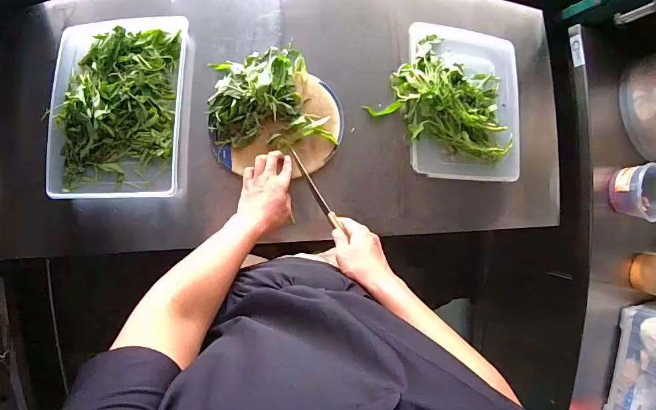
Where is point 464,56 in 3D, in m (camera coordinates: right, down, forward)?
(0.309, -0.347, 0.861)

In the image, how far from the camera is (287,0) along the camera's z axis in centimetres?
80.3

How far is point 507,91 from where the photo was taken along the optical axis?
88.6cm

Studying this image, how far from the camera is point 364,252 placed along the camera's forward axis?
0.626 m

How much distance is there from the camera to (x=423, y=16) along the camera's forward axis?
2.953ft

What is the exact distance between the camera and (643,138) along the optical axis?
874 millimetres

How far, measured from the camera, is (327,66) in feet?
2.677

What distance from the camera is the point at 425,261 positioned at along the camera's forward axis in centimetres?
163.4

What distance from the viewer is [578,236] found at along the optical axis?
0.980 metres

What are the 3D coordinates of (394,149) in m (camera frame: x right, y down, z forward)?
(0.140, -0.120, 0.861)

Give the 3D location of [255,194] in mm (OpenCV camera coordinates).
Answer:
(-126, -19, 707)

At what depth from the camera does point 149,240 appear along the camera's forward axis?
0.848 metres
